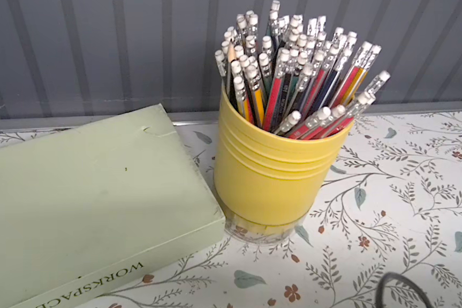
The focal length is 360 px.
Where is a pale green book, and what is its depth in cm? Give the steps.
Pixel: (54, 221)
Endpoints: (5, 145), (75, 306)
Size in pixels = √((75 − 5)² + (306 − 145)²) = 176 px
Actual size ≈ 17.9 cm
Depth = focal length × actual size / size in pixels = 360 × 17.9 / 176 = 36.6 cm
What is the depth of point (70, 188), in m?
0.37
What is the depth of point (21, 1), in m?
0.40
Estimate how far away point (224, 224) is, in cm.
36.8
